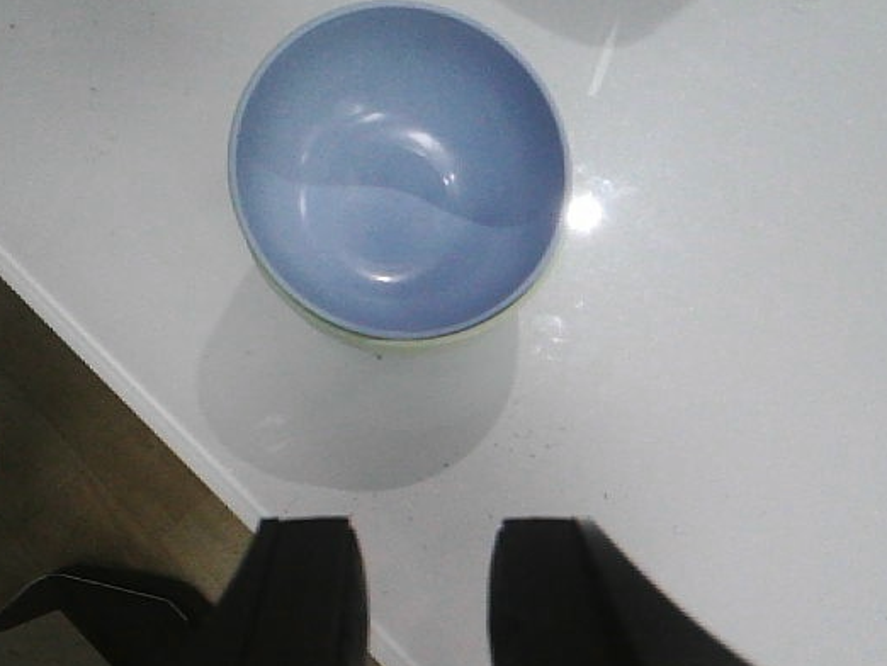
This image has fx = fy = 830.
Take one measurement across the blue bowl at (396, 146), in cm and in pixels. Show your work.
True size: about 13.4 cm
Edges: (230, 171), (564, 171)
Size in pixels = 564 - 230 = 334 px
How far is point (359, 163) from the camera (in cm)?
38.3
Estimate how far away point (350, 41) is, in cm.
34.3
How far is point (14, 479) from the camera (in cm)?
106.6
